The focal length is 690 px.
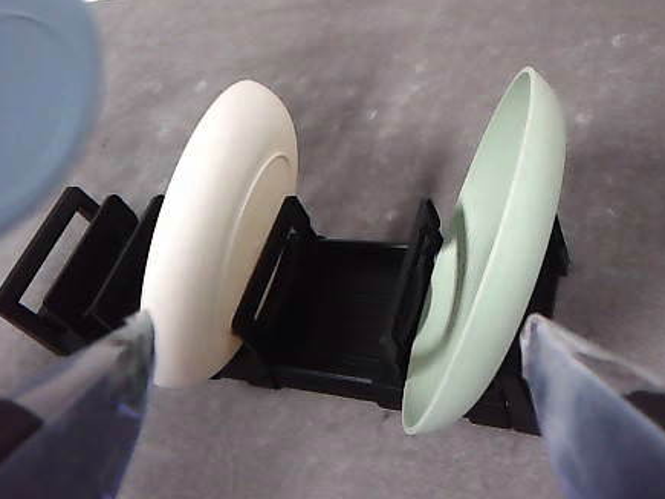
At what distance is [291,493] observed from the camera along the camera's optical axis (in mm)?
434

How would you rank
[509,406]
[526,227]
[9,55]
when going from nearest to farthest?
[526,227], [9,55], [509,406]

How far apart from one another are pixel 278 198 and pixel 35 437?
14.68 inches

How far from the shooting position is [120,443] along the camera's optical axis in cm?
11.5

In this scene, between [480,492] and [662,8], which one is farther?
[662,8]

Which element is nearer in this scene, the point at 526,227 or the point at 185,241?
the point at 526,227

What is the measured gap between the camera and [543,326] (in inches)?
4.96

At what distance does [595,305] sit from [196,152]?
257mm

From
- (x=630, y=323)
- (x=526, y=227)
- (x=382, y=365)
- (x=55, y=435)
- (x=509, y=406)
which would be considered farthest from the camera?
(x=382, y=365)

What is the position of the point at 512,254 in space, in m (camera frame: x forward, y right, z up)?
(0.277, 0.073, -0.002)

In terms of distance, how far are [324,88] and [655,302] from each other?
14.37 inches

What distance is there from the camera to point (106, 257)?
0.558 metres

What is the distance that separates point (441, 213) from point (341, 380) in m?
0.151

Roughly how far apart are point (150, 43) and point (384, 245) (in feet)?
1.642

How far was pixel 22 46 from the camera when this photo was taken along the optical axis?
349mm

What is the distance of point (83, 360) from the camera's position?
109mm

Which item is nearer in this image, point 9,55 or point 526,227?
point 526,227

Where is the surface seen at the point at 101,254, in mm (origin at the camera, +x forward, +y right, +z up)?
(555, -184, -4)

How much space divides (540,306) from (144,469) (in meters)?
0.287

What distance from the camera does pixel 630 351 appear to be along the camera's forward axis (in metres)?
0.401

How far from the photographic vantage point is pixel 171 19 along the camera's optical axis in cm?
85.3

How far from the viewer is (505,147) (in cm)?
37.0

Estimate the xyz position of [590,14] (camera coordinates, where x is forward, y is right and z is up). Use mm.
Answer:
(571, 219, 199)
